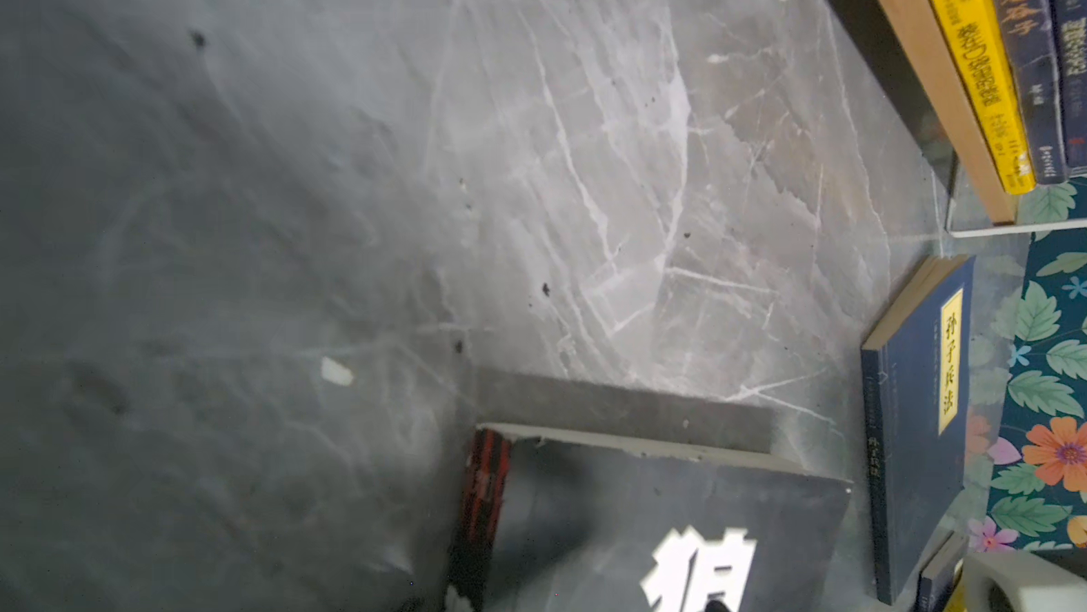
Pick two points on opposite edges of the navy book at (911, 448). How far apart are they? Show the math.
Real size ≈ 20.2 cm
Opposite edges: (906, 584), (918, 268)
Apparent size = √((918 − 906)² + (584 − 268)²) = 316 px
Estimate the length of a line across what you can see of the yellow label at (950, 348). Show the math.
Real size ≈ 9.0 cm
Opposite edges: (949, 422), (952, 296)
Apparent size = √((952 − 949)² + (422 − 296)²) = 126 px
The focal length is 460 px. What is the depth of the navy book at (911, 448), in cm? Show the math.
Depth = focal length × real size ÷ apparent size = 460 × 20.2 ÷ 316 = 29.4 cm
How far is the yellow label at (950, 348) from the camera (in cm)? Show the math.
Depth = focal length × real size ÷ apparent size = 460 × 9.0 ÷ 126 = 32.9 cm
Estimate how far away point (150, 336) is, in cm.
6.6
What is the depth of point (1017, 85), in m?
0.19
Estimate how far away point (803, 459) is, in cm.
21.3
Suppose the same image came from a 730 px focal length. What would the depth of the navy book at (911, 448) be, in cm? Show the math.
Depth = focal length × real size ÷ apparent size = 730 × 20.2 ÷ 316 = 46.7 cm
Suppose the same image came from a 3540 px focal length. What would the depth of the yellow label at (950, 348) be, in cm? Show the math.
Depth = focal length × real size ÷ apparent size = 3540 × 9.0 ÷ 126 = 252.9 cm
